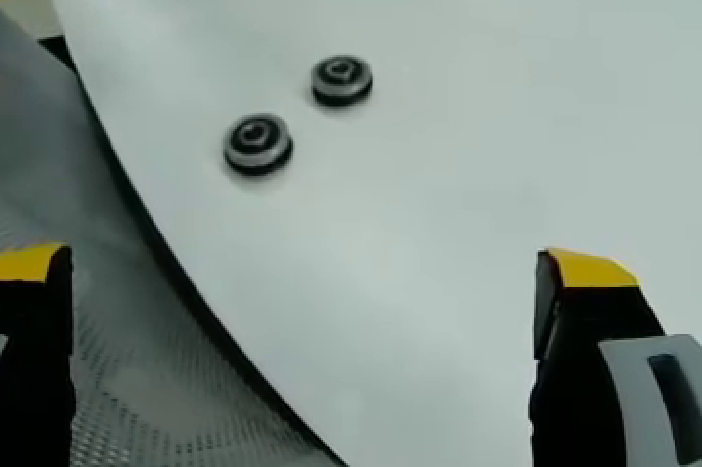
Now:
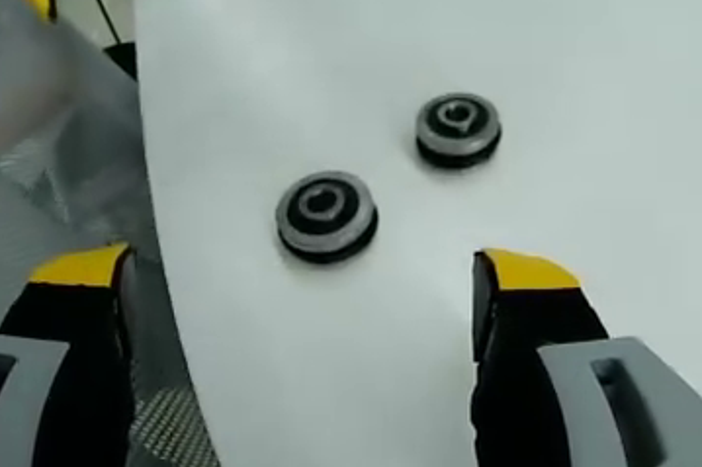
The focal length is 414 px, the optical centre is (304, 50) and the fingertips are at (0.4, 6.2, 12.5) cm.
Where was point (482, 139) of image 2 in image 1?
[358, 84]
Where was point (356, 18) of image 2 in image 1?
[255, 4]
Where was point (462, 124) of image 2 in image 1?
[344, 75]
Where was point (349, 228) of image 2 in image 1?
[273, 149]
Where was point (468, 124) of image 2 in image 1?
[348, 75]
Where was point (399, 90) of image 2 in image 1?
[291, 54]
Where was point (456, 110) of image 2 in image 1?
[340, 66]
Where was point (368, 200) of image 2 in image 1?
[285, 131]
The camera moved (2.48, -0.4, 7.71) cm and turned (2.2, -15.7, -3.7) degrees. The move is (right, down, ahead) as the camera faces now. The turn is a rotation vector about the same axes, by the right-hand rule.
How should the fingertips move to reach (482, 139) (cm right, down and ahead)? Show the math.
In image 1: (358, 84)
Lens distortion: too large to triangulate
Depth ≈ 17.4 cm
Right of the camera ≈ 8.1 cm
Down from the camera ≈ 4.1 cm
Offset = (right, down, depth) - fingertips = (8.1, 4.1, 17.4) - (0.4, 6.2, 12.5) = (7.7, -2.1, 4.9) cm
Between the fingers? no
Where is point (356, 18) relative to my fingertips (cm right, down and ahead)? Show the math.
In image 1: (255, 4)
Lens distortion: too large to triangulate
Depth ≈ 35.3 cm
Right of the camera = (x - centre x) · depth / focal length = (356 - 304) · 35.3 / 414 = 4.4 cm
Down from the camera = (y - centre y) · depth / focal length = (18 - 50) · 35.3 / 414 = -2.7 cm
Offset = (right, down, depth) - fingertips = (4.4, -2.7, 35.3) - (0.4, 6.2, 12.5) = (4.0, -8.9, 22.8) cm
Between the fingers? no
